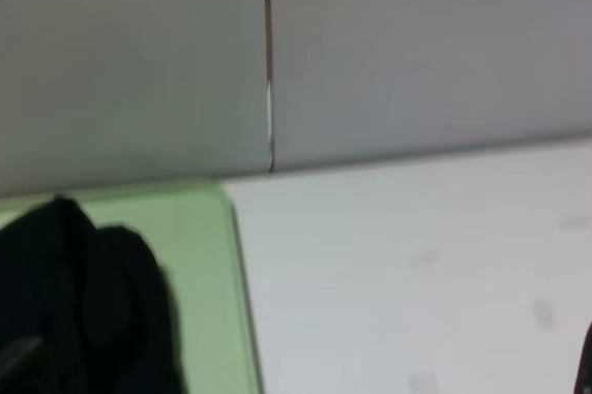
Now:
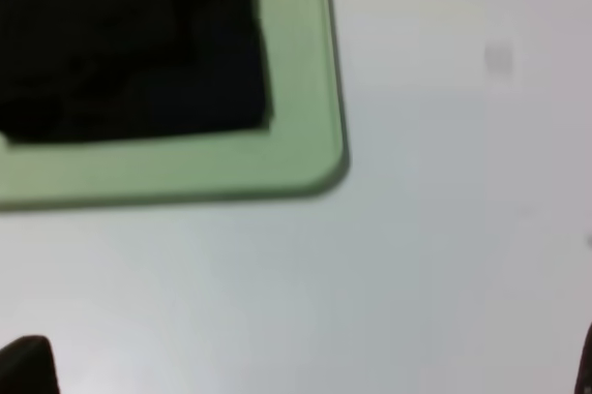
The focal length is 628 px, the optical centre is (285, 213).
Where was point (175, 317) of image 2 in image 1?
out of view
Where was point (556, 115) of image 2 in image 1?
out of view
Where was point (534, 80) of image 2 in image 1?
[468, 391]
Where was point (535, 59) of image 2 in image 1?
[464, 366]
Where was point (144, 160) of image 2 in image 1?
out of view
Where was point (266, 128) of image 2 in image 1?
out of view
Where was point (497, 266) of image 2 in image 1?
out of view
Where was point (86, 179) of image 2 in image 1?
out of view
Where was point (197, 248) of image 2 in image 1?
out of view
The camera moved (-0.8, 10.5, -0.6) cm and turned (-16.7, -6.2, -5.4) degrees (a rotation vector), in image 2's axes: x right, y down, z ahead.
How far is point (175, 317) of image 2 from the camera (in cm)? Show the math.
In image 1: out of view, so can't triangulate
Estimated depth ≈ 38.1 cm
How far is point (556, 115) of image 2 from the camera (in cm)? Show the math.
In image 1: out of view, so can't triangulate
Estimated depth ≈ 44.4 cm
